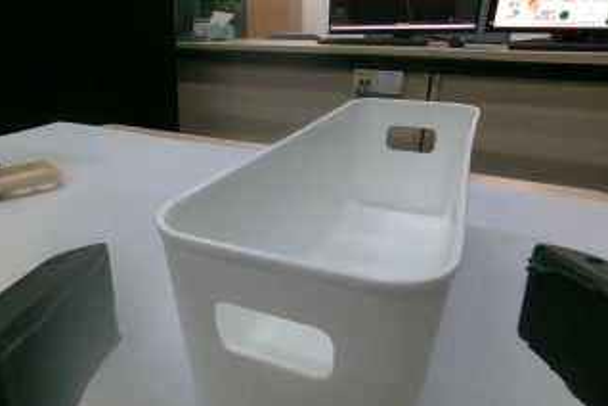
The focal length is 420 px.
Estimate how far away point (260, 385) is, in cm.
14.9
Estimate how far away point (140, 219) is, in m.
0.363
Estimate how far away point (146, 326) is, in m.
0.239
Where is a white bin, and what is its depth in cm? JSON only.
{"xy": [314, 238], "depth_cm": 30.7}
